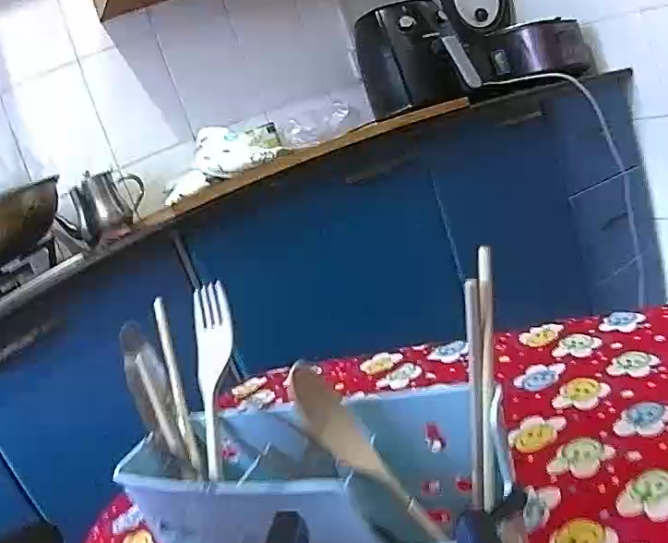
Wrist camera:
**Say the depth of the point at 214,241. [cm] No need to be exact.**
about 84 cm

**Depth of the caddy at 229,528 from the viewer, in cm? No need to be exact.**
about 22 cm

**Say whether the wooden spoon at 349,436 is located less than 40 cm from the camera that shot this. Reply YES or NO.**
YES

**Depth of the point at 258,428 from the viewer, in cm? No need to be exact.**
about 28 cm

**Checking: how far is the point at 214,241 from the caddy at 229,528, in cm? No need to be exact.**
about 65 cm

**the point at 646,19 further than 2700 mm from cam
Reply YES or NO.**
NO

